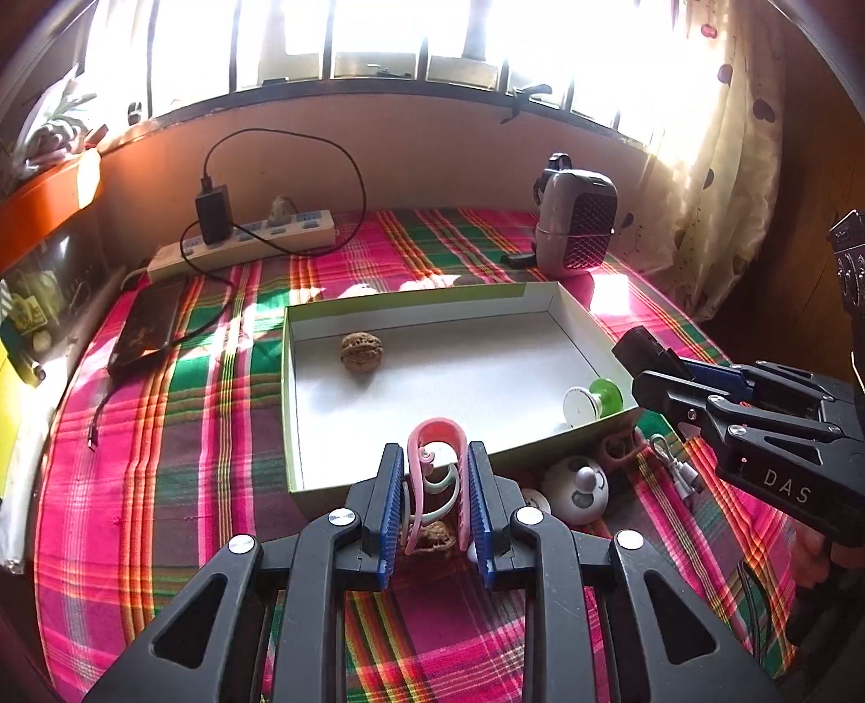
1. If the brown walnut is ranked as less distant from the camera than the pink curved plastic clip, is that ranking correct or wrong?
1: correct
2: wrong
2
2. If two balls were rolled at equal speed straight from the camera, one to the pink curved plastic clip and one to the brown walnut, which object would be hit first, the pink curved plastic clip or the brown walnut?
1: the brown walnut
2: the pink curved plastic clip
2
